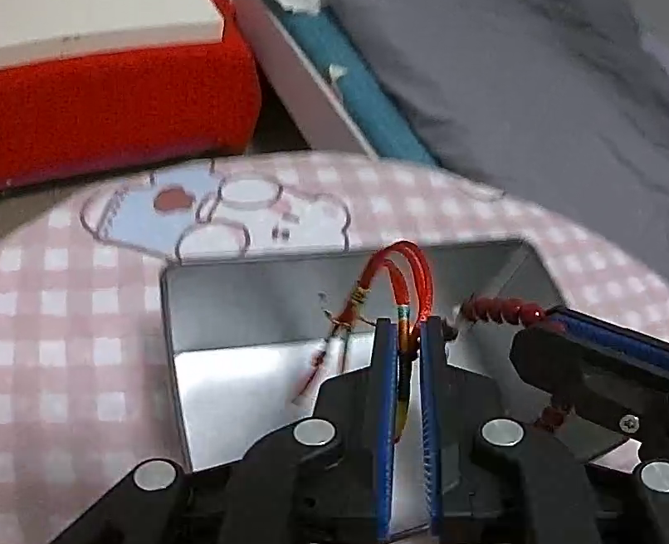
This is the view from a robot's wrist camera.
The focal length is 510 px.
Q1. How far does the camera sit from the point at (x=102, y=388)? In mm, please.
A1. ~186 millimeters

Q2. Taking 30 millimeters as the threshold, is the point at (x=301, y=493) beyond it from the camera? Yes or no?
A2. yes

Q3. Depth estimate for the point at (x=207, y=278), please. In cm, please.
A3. ~16.1 centimeters

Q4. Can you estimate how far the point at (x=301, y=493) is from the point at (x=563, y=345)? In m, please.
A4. ~0.078 meters

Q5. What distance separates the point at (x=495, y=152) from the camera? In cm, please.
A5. ~73.0 centimeters

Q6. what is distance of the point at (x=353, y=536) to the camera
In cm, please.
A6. ~7.3 centimeters

